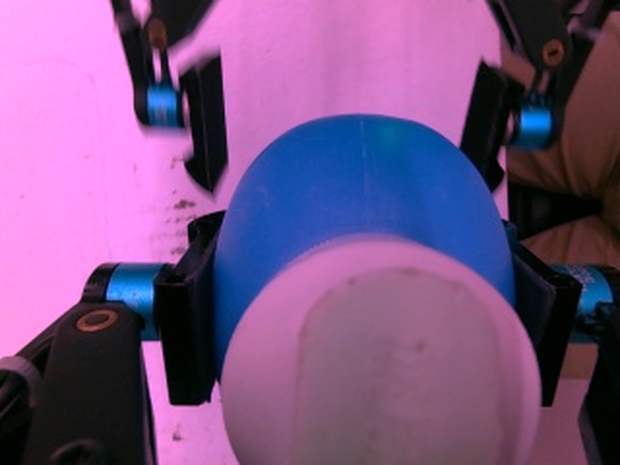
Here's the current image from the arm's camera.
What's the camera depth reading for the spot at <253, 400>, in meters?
I'd estimate 0.06 m.

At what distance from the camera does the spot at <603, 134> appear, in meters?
The depth is 0.42 m.

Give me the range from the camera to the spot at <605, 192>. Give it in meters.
Estimated at 0.45 m.

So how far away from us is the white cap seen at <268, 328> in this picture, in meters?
About 0.06 m.

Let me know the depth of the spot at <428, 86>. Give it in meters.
The camera is 0.31 m from the spot at <428, 86>.

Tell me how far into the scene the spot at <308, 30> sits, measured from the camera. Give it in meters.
That's 0.31 m.

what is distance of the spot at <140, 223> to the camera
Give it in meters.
Depth: 0.32 m.

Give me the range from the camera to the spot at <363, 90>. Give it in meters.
Somewhere near 0.31 m.

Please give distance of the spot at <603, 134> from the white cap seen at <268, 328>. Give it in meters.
That's roughly 0.48 m.

